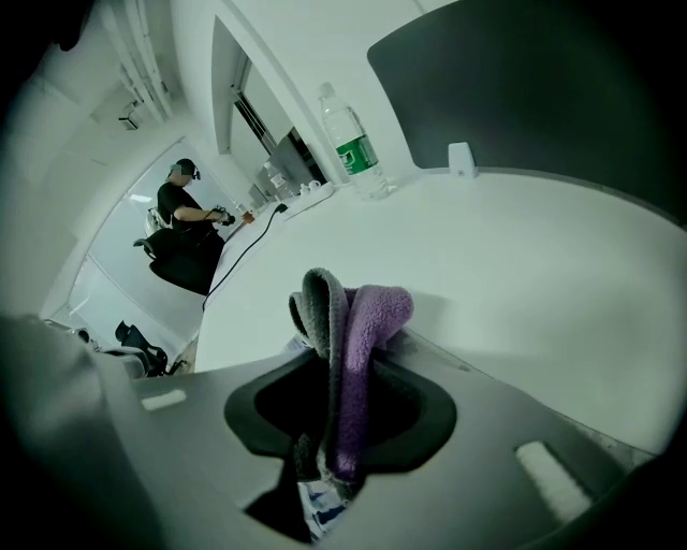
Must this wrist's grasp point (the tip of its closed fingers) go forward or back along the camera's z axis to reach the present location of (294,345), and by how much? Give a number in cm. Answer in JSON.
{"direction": "forward", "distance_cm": 5.0}

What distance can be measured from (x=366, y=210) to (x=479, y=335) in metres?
0.26

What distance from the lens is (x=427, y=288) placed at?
130 millimetres

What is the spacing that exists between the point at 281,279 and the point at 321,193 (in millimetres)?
349

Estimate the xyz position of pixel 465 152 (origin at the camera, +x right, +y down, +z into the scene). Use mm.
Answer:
(187, -181, 182)

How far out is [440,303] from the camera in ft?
0.38

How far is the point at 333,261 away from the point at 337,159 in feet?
1.69

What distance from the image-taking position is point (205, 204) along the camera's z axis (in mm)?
1897

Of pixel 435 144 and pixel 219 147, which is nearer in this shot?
pixel 435 144

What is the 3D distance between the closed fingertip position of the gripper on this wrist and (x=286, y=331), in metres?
0.09

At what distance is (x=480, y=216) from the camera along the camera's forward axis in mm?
149

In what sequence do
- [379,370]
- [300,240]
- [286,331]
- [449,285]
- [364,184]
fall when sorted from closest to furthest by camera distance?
[379,370] < [449,285] < [286,331] < [364,184] < [300,240]

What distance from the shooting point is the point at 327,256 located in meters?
0.24

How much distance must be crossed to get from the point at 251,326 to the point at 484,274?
28.9 centimetres

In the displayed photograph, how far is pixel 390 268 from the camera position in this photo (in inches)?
6.61

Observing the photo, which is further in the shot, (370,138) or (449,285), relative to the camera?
(370,138)

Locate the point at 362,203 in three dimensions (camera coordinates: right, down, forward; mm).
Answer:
(39, -138, 324)

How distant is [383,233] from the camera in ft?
0.70

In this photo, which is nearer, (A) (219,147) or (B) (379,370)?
(B) (379,370)

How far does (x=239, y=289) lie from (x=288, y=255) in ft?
0.49

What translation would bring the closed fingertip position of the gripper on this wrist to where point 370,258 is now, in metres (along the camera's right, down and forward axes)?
(0.040, -0.067, 0.087)

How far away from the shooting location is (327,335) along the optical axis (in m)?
0.09

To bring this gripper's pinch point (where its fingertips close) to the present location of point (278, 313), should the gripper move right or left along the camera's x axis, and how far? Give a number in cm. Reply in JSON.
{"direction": "left", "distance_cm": 8.1}

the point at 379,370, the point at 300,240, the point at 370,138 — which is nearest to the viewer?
the point at 379,370

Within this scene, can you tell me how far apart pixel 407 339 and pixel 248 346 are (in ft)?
0.66

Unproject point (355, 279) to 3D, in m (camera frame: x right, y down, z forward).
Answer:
(0.014, 0.012, 0.180)

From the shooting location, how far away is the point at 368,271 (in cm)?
18.0
